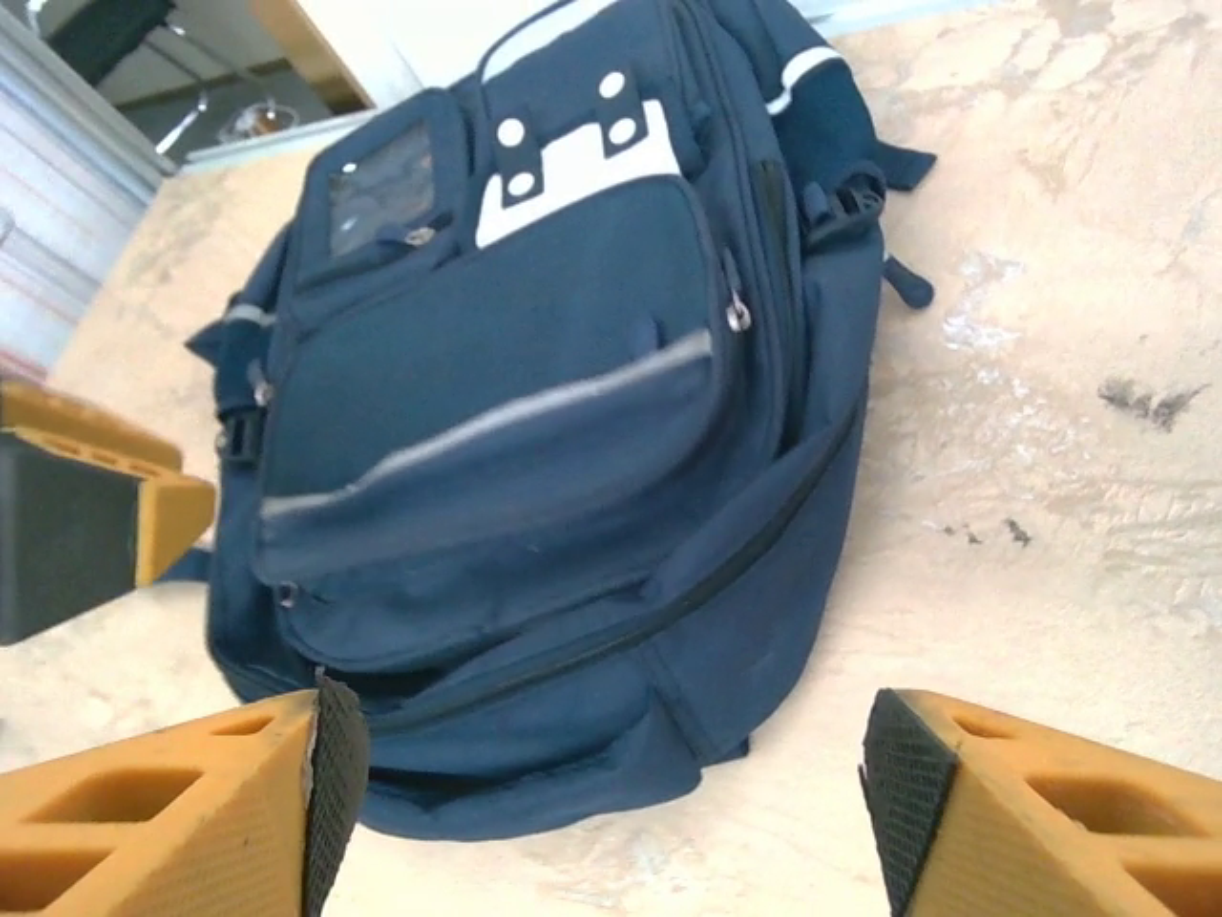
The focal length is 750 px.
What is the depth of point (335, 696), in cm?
8.7
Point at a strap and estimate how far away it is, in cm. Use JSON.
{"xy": [905, 167], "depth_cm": 39.2}
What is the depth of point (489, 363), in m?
0.316
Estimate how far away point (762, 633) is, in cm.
27.0
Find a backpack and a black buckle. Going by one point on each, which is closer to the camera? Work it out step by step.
Backpack: pixel (541, 358), depth ≈ 30.5 cm
Black buckle: pixel (239, 444), depth ≈ 41.2 cm
Comparison: 30.5 < 41.2
Answer: backpack
